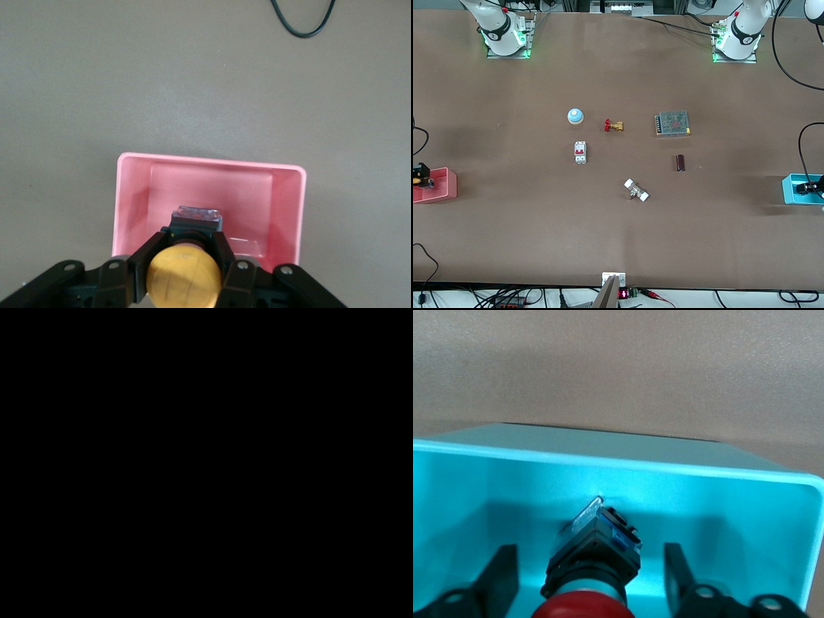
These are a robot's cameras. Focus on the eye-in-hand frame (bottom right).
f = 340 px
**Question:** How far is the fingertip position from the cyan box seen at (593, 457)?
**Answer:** The gap is 7.9 cm.

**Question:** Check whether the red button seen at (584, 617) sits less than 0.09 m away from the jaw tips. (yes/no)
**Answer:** yes

